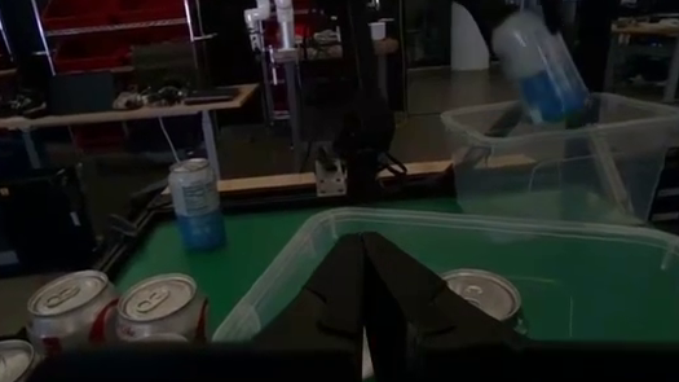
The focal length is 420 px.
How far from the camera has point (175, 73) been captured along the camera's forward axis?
3021 mm

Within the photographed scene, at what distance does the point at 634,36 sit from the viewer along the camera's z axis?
3858mm

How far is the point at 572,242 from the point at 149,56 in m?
3.367

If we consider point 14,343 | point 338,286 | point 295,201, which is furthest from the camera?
point 295,201

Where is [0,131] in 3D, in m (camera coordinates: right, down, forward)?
(-2.187, -0.382, 2.551)

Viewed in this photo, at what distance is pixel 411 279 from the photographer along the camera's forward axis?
0.257ft

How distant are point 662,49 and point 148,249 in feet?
15.779

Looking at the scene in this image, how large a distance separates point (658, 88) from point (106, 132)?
16.257 feet

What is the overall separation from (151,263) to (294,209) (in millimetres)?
242

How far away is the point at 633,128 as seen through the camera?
51.5cm

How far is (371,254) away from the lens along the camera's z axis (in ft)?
0.297

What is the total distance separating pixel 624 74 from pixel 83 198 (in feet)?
15.359

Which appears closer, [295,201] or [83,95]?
[295,201]

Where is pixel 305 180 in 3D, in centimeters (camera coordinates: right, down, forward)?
(-6.6, -2.0, 80.0)

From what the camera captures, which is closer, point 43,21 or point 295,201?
point 295,201

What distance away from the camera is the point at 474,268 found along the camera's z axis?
0.978ft

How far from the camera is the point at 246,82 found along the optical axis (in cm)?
333.5

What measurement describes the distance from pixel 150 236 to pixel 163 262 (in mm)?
98

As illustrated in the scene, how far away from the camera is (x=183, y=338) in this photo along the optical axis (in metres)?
0.283

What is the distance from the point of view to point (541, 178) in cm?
55.8

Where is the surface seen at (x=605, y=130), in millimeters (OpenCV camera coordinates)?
(317, -73, 511)

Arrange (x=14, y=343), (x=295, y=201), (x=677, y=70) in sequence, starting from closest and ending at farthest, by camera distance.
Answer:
(x=14, y=343)
(x=295, y=201)
(x=677, y=70)

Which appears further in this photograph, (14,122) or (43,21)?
(43,21)
